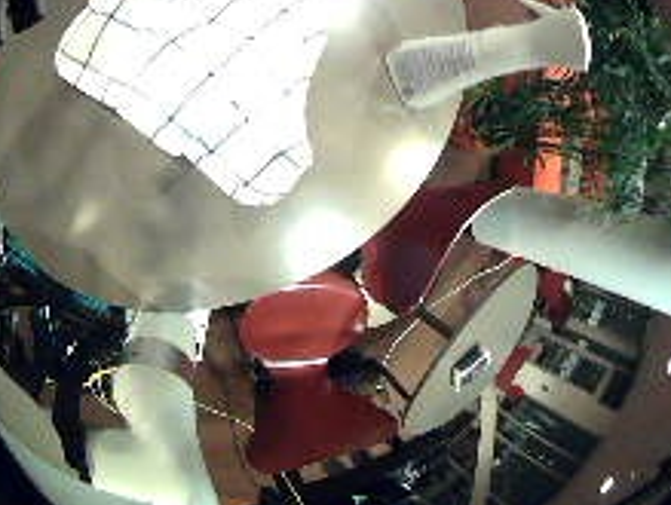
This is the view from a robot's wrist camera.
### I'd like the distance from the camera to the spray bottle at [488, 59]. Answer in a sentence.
Looking through the camera, the spray bottle at [488, 59] is about 14.6 centimeters away.

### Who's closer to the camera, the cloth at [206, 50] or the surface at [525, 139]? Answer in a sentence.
Out of the cloth at [206, 50] and the surface at [525, 139], closest to the camera is the cloth at [206, 50].

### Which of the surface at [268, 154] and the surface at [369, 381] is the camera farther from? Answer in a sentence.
In this photo, of the surface at [268, 154] and the surface at [369, 381], the more distant one is the surface at [369, 381].

